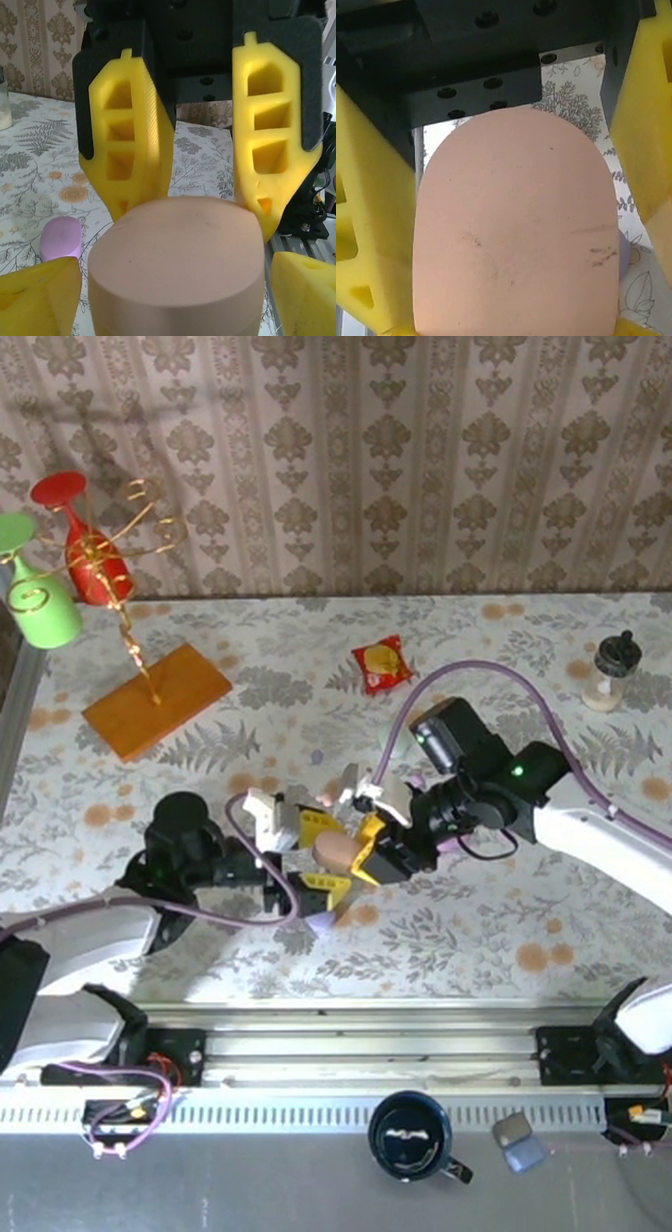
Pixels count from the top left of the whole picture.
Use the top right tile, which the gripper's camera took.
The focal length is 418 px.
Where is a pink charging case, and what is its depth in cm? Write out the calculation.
Position in the image: (515, 239)
Endpoints: (413, 259), (620, 259)
Size in the image = 620 - 413 = 207 px
Real size: about 4.0 cm
Distance from the camera = focal length * real size / size in the image = 418 * 4.0 / 207 = 8.1 cm
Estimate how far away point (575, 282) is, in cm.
7.8
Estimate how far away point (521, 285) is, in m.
0.08
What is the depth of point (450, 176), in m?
0.08
